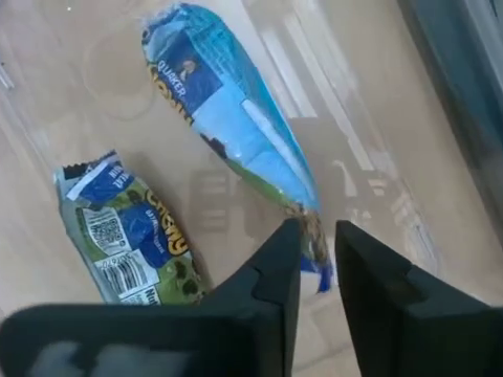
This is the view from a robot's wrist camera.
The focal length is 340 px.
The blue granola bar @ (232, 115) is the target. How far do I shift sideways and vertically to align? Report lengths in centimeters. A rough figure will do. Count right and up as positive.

[-3, +4]

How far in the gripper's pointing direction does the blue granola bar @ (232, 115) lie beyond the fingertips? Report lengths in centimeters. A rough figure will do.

3

